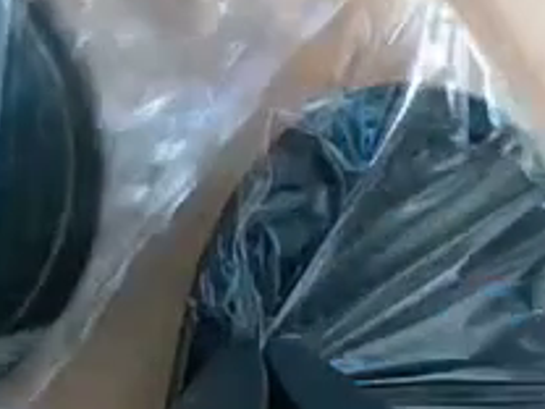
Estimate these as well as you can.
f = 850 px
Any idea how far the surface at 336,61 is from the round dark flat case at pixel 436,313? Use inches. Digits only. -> 1.7
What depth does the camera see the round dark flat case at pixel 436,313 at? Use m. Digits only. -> 0.132
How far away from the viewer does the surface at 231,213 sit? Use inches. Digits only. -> 5.0
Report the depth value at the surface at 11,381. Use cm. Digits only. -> 12.2
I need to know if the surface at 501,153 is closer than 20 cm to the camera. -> Yes
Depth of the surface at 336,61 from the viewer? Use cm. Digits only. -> 14.2
